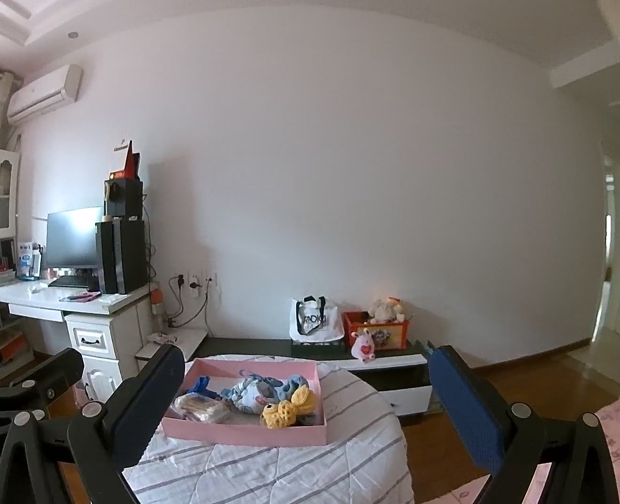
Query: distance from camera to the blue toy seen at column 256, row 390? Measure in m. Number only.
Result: 0.501
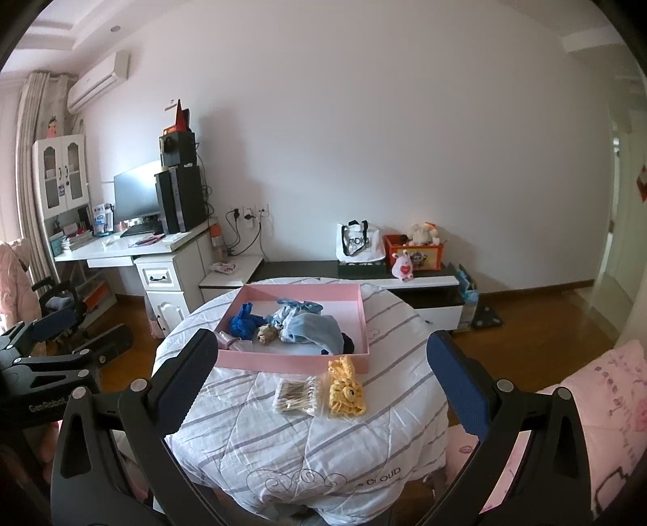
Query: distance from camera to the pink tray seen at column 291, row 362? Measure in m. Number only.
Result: 0.399
